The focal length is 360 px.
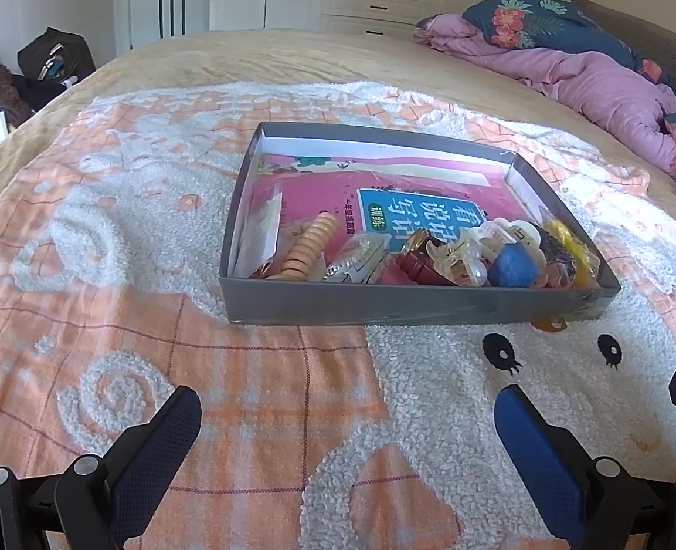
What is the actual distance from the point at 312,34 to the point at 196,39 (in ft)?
1.534

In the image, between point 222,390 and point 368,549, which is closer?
point 368,549

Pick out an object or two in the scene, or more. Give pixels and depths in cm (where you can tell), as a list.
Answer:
- peach spiral tie [308, 247]
- shallow grey box [405, 309]: 21.5 cm
- pink book [323, 197]: 31.2 cm

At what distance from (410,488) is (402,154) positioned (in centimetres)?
33.1

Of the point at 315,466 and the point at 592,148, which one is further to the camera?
the point at 592,148

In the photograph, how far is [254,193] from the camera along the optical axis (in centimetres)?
31.0

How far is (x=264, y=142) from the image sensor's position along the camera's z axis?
356 mm

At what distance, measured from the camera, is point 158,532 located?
11.8cm

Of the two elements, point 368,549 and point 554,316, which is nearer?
point 368,549

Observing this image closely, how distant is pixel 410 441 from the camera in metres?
0.168

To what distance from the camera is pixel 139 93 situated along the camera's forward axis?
0.523 meters

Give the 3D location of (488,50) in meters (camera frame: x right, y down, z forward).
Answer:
(0.598, -0.917, 1.168)

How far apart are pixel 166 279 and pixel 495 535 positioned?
0.252m

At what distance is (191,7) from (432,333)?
11.018 ft

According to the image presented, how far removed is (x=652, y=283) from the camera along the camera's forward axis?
284 mm

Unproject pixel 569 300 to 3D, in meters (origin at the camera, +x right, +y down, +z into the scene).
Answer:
(0.168, 0.017, 0.224)

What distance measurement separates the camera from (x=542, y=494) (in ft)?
0.221

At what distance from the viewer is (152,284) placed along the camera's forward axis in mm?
221
